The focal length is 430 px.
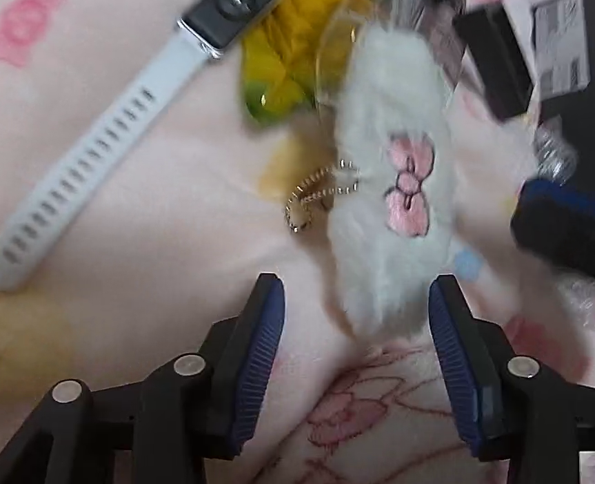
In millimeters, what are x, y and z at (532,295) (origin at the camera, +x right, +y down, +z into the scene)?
(133, 35, 217)

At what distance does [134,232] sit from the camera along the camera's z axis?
0.12m

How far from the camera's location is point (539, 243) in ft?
0.36

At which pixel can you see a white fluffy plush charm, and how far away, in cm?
(391, 197), 12.9 cm

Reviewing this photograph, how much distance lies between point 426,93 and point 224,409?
0.12m

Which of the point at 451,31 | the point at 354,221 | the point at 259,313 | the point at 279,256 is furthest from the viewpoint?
the point at 451,31

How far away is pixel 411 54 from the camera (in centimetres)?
13.5

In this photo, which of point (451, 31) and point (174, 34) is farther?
point (451, 31)

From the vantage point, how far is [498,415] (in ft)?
0.22

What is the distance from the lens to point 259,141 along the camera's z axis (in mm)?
156

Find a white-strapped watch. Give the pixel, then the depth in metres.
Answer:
(129,114), 0.128 metres

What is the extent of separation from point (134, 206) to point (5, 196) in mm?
43

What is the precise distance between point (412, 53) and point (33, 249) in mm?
139

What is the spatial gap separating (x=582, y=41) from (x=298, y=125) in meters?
0.25

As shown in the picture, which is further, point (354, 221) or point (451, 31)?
point (451, 31)

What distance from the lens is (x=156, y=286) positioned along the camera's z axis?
4.91 inches

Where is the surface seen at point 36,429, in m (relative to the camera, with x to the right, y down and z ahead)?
(-0.050, 0.037, 0.064)

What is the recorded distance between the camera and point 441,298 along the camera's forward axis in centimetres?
10.5

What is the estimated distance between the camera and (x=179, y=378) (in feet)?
0.26
